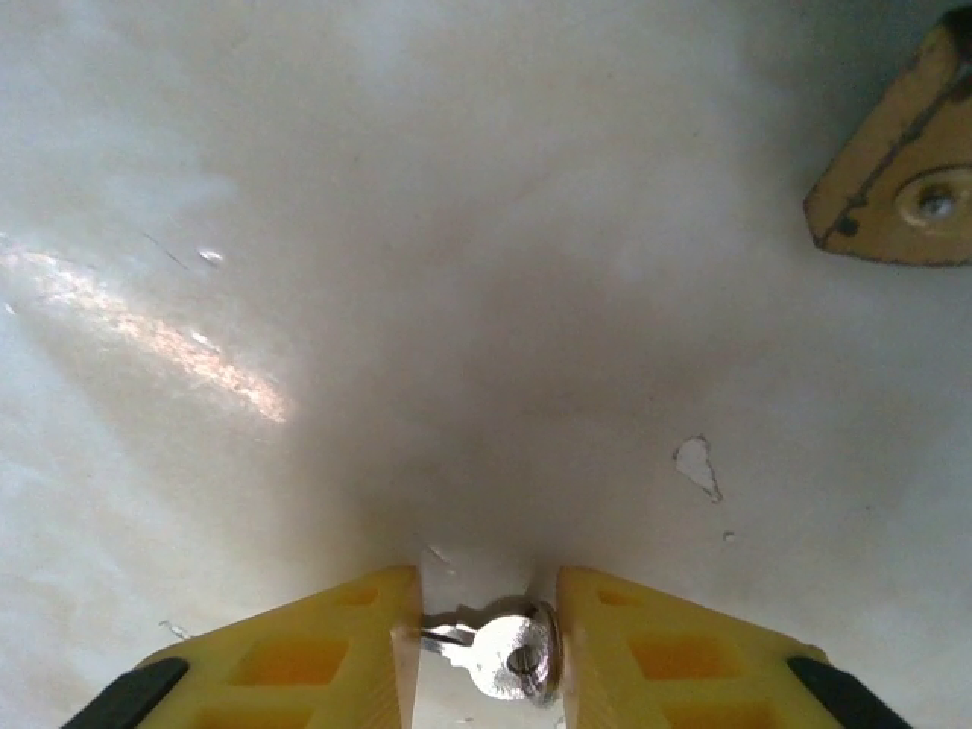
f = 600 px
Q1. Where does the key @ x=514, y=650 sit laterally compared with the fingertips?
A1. right by 0.4 cm

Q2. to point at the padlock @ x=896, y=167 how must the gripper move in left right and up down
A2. right by 4.0 cm, up by 6.5 cm

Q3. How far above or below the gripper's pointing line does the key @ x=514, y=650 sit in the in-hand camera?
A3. down by 1.0 cm

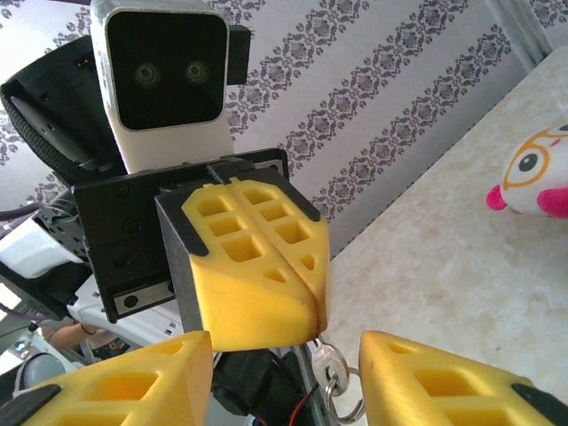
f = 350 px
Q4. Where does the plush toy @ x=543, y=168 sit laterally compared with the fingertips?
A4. right by 28.4 cm

